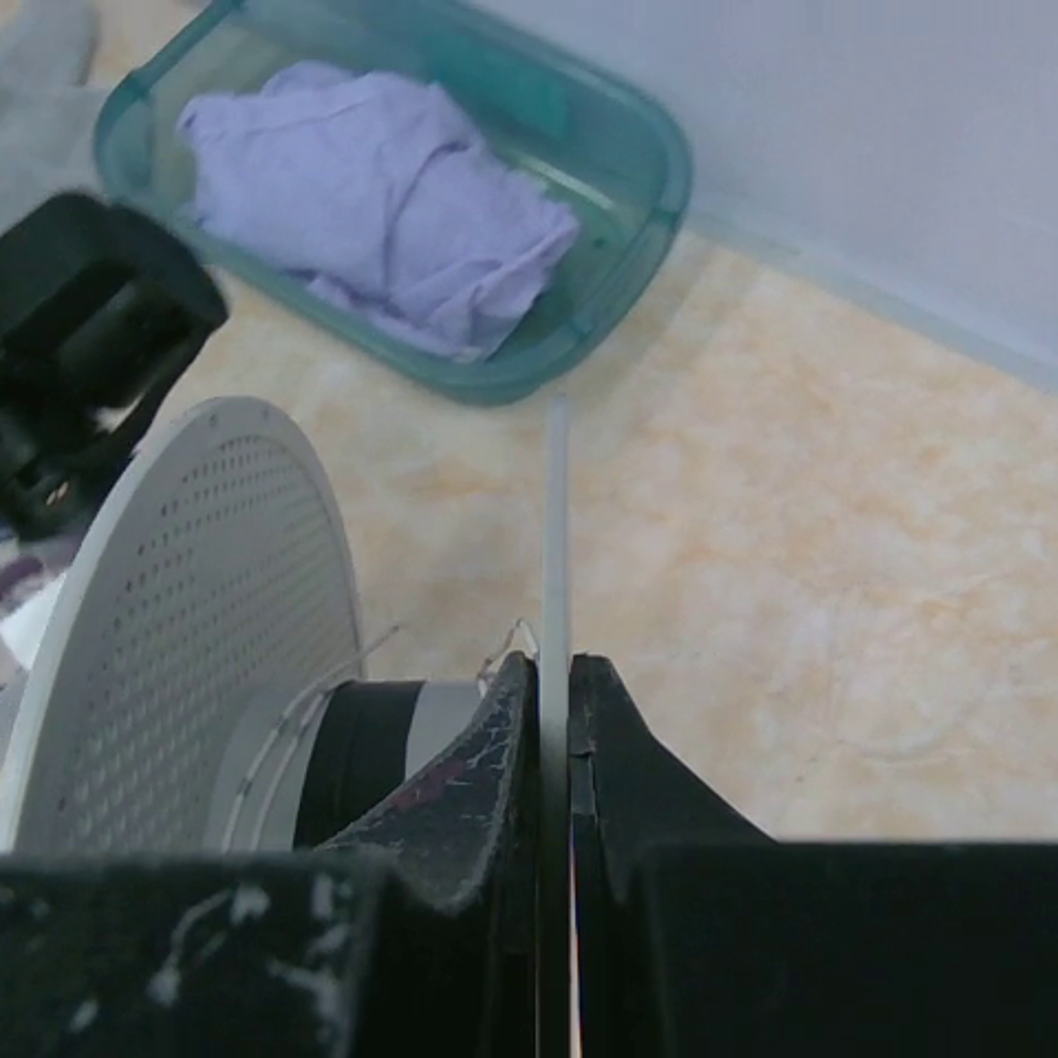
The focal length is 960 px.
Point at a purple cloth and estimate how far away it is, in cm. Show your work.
Position in the image: (355, 186)
Edge pixels: (210, 95), (545, 287)
Size in pixels = √((545 - 210)² + (287 - 95)²) = 386 px
Real size ≈ 25.3 cm
Distance = focal length · real size / size in pixels = 960 · 25.3 / 386 = 62.9 cm
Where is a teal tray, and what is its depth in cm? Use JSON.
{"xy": [569, 122], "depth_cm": 65.6}
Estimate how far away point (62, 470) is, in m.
0.355
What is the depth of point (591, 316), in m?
0.556
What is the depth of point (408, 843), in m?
0.076
